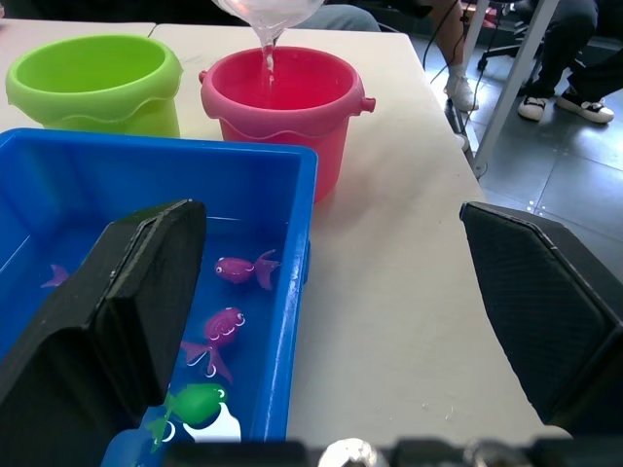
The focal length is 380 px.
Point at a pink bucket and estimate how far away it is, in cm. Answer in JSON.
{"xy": [282, 102], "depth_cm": 32.8}
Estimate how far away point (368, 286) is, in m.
0.26
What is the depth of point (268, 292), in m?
0.23
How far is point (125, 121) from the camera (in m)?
0.27
